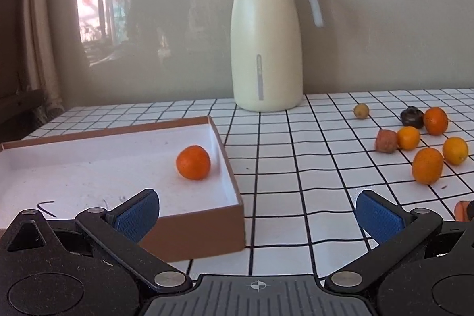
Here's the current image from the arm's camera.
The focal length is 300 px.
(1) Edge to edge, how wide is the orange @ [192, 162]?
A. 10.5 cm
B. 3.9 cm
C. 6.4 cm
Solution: B
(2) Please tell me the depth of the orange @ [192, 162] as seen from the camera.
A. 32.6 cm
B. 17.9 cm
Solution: A
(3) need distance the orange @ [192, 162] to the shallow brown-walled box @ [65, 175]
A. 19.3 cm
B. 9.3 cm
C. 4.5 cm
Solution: A
